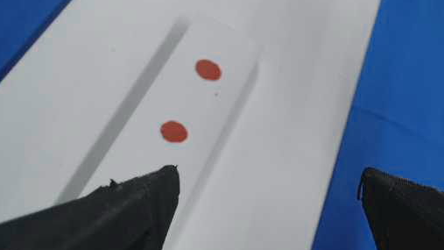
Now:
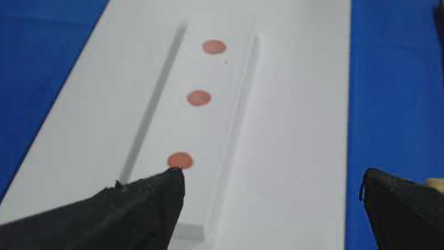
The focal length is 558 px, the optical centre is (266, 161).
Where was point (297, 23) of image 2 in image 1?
[303, 63]
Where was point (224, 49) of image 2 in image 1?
[218, 77]
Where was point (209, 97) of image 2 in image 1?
[186, 136]
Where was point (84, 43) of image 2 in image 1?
[63, 5]
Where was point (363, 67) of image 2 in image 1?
[356, 140]
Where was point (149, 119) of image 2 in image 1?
[111, 133]
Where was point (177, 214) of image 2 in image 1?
on the gripper
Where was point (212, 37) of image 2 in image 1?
[209, 57]
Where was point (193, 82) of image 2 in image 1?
[174, 109]
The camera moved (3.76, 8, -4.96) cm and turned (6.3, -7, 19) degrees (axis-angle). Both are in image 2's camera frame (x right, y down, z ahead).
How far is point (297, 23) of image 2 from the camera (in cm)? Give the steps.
In image 1: (303, 63)
Lens distortion: small
Corrected for the turn = (303, 63) rotated by (-6.3, 7, -19) degrees = (346, 106)
Parallax in y = 106 - 23 = 83 px
Pixels from centre = 106 - 161 = -55 px
Depth = (focal length * move down - pixels from centre * move ahead) / parallax = (558 * 8 - (-55) * (-4.96)) / 83 = (4464 - 272.8) / 83 = 4191.2 / 83 = 50.5 cm
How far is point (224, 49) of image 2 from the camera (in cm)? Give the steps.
In image 1: (218, 77)
Lens distortion: small
Corrected for the turn = (218, 77) rotated by (-6.3, 7, -19) degrees = (271, 147)
Parallax in y = 147 - 49 = 98 px
Pixels from centre = 147 - 161 = -14 px
Depth = (focal length * move down - pixels from centre * move ahead) / parallax = (558 * 8 - (-14) * (-4.96)) / 98 = (4464 - 69.44) / 98 = 4394.56 / 98 = 44.8 cm
